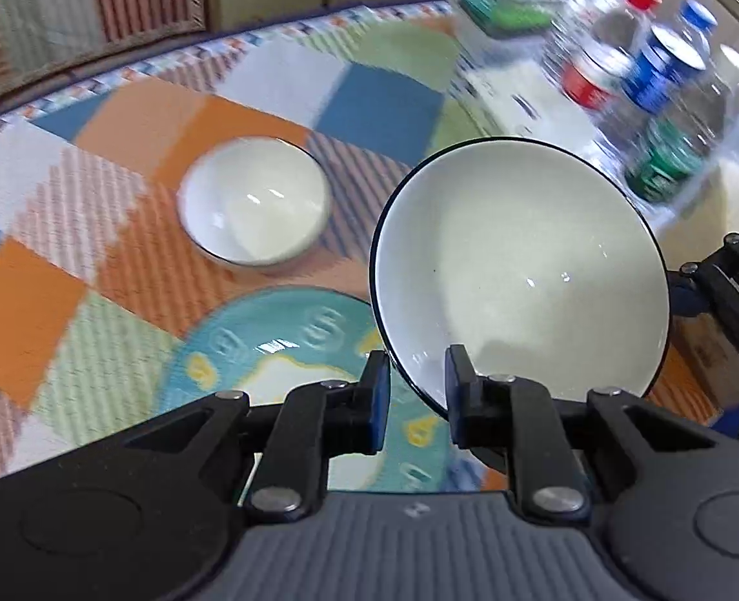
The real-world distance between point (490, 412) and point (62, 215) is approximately 45.4 centimetres.
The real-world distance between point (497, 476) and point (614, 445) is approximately 30.9 centimetres.
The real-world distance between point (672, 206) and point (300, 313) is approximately 36.3 centimetres.
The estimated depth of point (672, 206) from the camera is 40.1 centimetres.
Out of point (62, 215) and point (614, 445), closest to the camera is point (614, 445).
